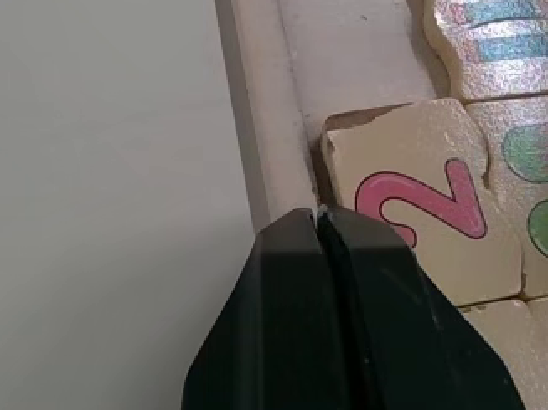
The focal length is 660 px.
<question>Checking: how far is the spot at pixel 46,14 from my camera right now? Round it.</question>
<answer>12 centimetres.</answer>
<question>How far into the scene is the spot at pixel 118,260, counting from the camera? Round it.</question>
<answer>11 centimetres.</answer>
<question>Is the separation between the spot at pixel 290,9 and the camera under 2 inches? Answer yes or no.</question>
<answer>No.</answer>
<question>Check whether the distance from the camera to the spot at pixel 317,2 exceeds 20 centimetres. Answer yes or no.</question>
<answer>No.</answer>
